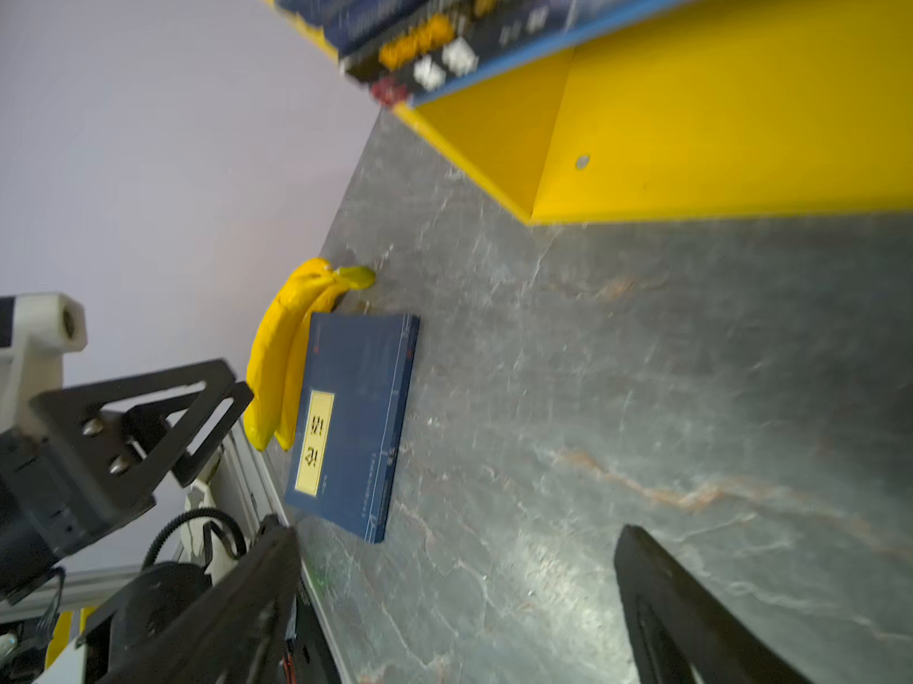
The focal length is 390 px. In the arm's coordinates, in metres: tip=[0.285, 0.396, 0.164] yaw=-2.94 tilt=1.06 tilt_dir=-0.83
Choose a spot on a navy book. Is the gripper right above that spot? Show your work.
Navy book: at (360, 352)
Where the gripper would land: (648, 517)
Error right in the picture: about -0.236 m
Error up in the picture: about 0.132 m
Picture right, in the arm's axes = (cos(yaw), sin(yaw)) = (cos(-2.94), sin(-2.94)) = (-0.980, -0.200)
Picture up, in the arm's axes = (-sin(yaw), cos(yaw)) = (0.200, -0.980)
Move = error right * picture right + error up * picture up = -0.236 * (-0.980, -0.200) + 0.132 * (0.200, -0.980) = (0.258, -0.082) m
Goal = tip + move = (0.285, 0.396) + (0.258, -0.082) = (0.543, 0.314) m
Length of the move = sqrt(0.258^2 + (-0.082)^2) = 0.271 m
Lined up (within 0.02 m)? 0.271 >= 0.02, so no
